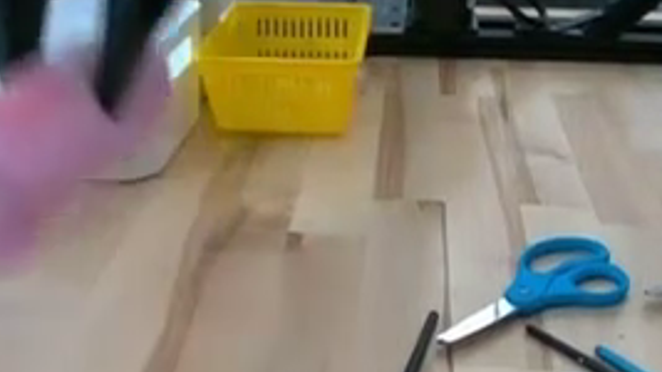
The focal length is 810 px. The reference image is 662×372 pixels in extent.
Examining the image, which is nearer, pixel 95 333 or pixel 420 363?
pixel 420 363

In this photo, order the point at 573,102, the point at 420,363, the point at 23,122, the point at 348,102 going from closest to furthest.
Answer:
the point at 23,122 → the point at 420,363 → the point at 348,102 → the point at 573,102

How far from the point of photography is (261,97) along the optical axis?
22.18 inches

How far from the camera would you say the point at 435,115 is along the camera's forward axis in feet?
2.015

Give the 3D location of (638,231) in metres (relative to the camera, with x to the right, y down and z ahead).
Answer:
(0.176, 0.026, 0.451)

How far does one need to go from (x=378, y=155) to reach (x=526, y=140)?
0.109 metres

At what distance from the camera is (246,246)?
0.441 metres

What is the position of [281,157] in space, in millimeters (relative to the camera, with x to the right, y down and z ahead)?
(-32, -18, 546)

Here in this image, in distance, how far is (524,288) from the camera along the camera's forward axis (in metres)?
0.384

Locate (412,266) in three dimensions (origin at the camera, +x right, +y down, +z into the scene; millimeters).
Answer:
(43, 43, 420)

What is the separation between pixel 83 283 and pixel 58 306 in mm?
21

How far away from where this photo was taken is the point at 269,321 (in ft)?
1.237

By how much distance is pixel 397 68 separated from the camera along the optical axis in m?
0.711

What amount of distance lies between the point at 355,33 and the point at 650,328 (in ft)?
1.229

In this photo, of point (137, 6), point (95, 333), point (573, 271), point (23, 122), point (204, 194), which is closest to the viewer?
point (23, 122)

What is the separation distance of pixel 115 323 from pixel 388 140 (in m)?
0.259

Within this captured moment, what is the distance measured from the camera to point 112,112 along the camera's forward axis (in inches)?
12.15

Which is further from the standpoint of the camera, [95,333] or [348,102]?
[348,102]

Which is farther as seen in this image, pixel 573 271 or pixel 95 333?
pixel 573 271

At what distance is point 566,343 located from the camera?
0.352 metres

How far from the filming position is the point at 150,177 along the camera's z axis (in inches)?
20.45

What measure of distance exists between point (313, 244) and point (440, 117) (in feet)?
0.680

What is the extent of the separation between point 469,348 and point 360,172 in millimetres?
192
